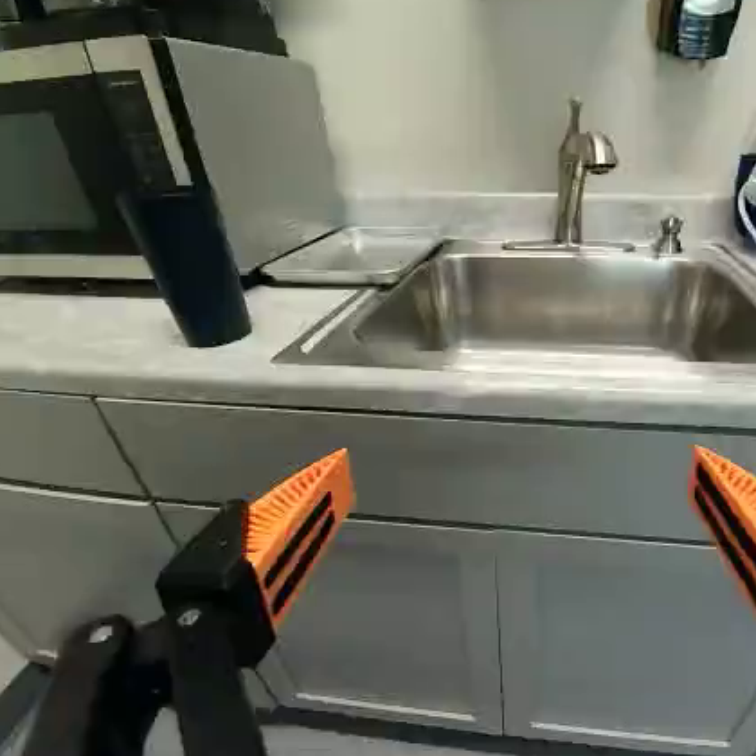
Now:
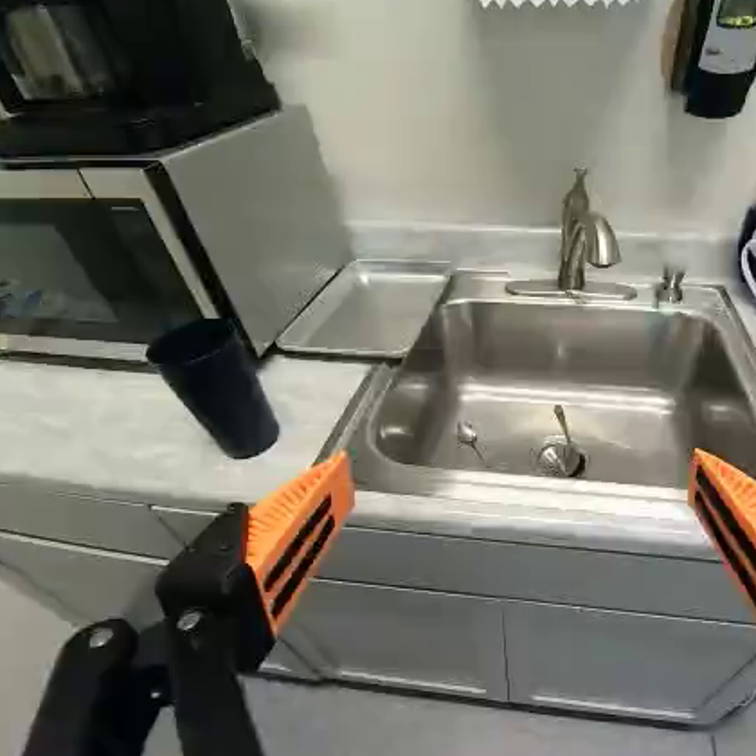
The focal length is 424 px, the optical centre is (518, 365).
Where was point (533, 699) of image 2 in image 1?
[534, 728]
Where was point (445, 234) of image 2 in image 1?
[442, 201]
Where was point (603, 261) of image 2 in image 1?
[601, 162]
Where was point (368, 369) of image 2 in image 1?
[354, 293]
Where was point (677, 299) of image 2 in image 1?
[677, 251]
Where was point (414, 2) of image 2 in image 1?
out of view
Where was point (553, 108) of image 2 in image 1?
[547, 70]
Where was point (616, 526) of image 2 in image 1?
[627, 391]
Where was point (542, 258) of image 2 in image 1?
[538, 223]
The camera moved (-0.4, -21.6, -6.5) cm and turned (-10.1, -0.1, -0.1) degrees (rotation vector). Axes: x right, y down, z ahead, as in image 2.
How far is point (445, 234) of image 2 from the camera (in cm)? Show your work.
Match in image 1: (442, 201)
Lens distortion: small
Without the rotation = (442, 201) rotated by (10.1, 0.1, 0.1) degrees = (436, 108)
Shift in y = 108 − 234 = -126 px
Pixels from centre = 108 − 365 = -257 px
Depth = (focal length × move down − pixels from centre × move ahead) / shift = (424 × (-21.6) − (-257) × (-6.5)) / (-126) = (-9158.4 − 1670.5) / (-126) = -10828.9 / (-126) = 85.9 cm
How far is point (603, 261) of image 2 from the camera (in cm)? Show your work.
Match in image 1: (601, 162)
Lens distortion: small
Without the rotation = (601, 162) rotated by (10.1, 0.1, 0.1) degrees = (611, 61)
Shift in y = 61 − 261 = -200 px
Pixels from centre = 61 − 365 = -304 px
Depth = (focal length × move down − pixels from centre × move ahead) / shift = (424 × (-21.6) − (-304) × (-6.5)) / (-200) = (-9158.4 − 1976) / (-200) = -11134.4 / (-200) = 55.7 cm
